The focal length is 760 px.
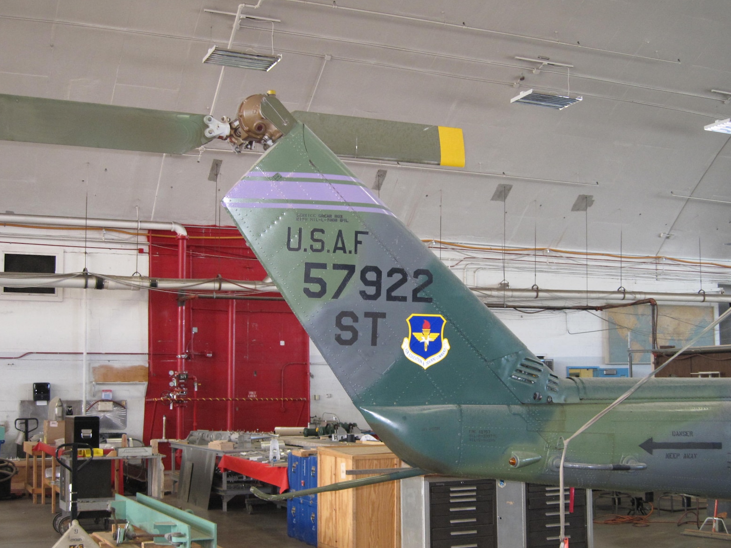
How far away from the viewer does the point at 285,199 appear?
11.4 feet

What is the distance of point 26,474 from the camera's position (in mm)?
11454

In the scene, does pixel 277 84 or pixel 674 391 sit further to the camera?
pixel 277 84

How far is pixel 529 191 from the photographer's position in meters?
13.6

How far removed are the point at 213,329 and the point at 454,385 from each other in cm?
1028

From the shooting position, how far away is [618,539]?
795cm

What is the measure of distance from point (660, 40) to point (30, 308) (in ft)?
34.4

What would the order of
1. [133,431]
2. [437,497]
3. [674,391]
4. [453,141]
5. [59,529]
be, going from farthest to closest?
[133,431] > [59,529] > [437,497] > [674,391] > [453,141]

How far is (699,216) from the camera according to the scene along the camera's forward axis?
14.9 m

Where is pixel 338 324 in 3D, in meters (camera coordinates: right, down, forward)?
(-0.12, 0.23, 3.52)

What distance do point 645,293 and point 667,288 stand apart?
1310mm

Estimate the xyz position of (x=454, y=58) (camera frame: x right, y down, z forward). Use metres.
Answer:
(1.23, -2.97, 10.56)

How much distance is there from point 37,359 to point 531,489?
899 centimetres

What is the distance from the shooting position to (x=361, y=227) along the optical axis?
11.8 feet

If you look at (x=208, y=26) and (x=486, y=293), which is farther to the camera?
(x=486, y=293)

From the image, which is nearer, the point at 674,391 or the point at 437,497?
the point at 674,391

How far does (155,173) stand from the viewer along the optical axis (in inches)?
483

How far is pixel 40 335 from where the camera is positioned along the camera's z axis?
1255 centimetres

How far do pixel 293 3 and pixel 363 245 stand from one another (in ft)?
22.2

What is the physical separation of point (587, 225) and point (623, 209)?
28.4 inches

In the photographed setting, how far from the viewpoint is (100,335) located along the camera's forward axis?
1282 cm

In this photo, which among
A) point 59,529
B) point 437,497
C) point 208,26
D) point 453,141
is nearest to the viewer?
point 453,141

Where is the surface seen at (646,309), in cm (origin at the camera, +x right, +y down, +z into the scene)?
(579, 73, 1550)
